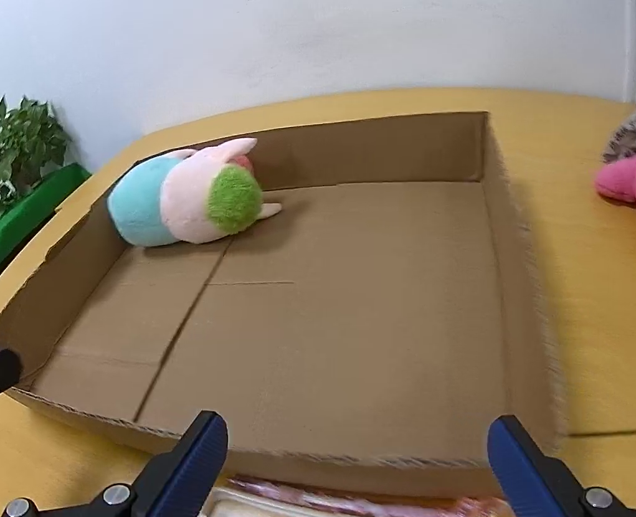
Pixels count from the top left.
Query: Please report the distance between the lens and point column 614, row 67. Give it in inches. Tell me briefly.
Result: From where the picture was taken, point column 614, row 67 is about 23.7 in away.
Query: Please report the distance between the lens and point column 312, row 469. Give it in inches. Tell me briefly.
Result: From where the picture was taken, point column 312, row 469 is about 5.6 in away.
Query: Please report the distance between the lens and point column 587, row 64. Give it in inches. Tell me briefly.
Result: From where the picture was taken, point column 587, row 64 is about 24.7 in away.
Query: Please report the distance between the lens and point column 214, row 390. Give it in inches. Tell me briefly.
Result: From where the picture was taken, point column 214, row 390 is about 10.0 in away.
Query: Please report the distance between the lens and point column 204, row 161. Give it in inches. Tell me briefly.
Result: From where the picture was taken, point column 204, row 161 is about 14.4 in away.
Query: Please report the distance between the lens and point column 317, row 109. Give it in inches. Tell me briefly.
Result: From where the picture was taken, point column 317, row 109 is about 30.3 in away.
